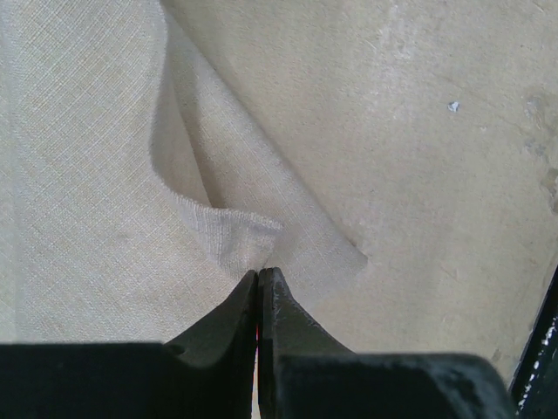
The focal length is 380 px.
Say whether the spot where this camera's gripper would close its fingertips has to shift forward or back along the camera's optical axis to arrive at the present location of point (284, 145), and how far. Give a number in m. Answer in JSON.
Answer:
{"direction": "forward", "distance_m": 0.041}

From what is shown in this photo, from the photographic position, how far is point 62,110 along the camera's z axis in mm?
169

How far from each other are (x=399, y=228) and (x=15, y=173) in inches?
7.67

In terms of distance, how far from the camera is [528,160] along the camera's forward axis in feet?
0.672

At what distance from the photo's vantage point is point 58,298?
0.622ft

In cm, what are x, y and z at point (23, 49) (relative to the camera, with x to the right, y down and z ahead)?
(-10.9, -6.8, 16.1)

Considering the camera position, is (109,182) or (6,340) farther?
(6,340)

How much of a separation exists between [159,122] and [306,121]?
7.0 centimetres

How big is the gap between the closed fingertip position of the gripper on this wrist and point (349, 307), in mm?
89

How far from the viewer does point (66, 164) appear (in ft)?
0.574

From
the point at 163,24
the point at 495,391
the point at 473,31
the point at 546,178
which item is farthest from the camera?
the point at 546,178

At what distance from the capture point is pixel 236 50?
0.577ft

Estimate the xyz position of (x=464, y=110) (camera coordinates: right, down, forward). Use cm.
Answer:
(9.7, -5.2, 19.4)

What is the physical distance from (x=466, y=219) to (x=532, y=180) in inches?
1.71

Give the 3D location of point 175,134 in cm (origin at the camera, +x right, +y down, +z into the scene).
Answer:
(-4.8, -3.4, 17.4)

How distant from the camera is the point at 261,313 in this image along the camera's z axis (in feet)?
0.344

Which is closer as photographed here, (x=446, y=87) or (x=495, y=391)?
(x=495, y=391)

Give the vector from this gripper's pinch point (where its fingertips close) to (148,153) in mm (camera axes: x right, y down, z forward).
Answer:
(-54, -52, 25)

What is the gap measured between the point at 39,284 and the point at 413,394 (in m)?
0.206

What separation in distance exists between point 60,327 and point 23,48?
13.4 centimetres

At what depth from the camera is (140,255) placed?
7.28 inches

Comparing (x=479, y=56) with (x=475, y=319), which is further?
(x=475, y=319)

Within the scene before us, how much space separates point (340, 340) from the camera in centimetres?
22.2

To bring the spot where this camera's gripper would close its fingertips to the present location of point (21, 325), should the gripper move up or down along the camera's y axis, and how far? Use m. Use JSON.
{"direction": "down", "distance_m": 0.033}

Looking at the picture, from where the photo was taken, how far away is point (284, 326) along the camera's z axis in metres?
0.091

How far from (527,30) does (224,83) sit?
0.155m

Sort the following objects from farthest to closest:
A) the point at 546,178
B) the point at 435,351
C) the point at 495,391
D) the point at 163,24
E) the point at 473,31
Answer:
the point at 435,351, the point at 546,178, the point at 473,31, the point at 163,24, the point at 495,391
